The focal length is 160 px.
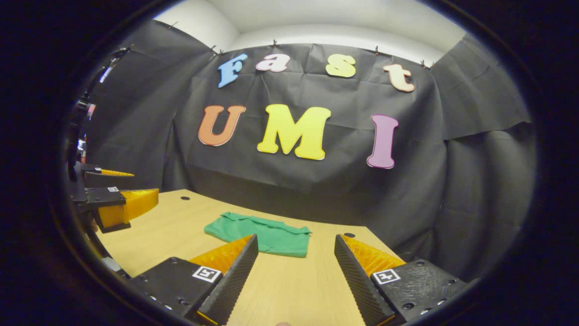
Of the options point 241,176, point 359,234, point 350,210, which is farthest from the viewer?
point 241,176

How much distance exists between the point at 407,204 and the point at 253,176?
824 mm

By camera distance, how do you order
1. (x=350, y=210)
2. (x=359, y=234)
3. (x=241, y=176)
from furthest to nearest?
(x=241, y=176) → (x=350, y=210) → (x=359, y=234)

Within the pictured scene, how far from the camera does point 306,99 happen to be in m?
0.824

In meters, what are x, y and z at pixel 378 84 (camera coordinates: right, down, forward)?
(0.541, -0.558, 0.742)

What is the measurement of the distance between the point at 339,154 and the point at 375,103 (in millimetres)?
412

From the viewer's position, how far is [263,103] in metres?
0.868

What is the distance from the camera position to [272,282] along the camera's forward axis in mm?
279

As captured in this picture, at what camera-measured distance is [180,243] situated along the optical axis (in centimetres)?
33.1

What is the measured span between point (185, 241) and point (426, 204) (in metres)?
1.074

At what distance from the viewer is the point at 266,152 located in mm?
814

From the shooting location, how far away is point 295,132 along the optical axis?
0.801 meters

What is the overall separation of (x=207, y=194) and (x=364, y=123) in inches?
39.26

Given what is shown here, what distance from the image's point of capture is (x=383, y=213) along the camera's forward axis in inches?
26.33

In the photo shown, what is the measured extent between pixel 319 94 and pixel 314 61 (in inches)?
14.01

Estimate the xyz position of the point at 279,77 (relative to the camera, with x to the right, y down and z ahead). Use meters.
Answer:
(-0.075, -0.623, 0.878)

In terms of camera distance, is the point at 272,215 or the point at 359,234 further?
the point at 272,215

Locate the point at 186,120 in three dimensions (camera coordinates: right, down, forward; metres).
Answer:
(-0.714, -0.337, 0.879)

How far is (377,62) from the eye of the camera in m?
0.768

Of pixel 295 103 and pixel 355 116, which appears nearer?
pixel 355 116

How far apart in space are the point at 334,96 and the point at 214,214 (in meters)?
0.938

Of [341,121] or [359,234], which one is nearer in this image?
[359,234]

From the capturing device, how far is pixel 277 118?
834 mm
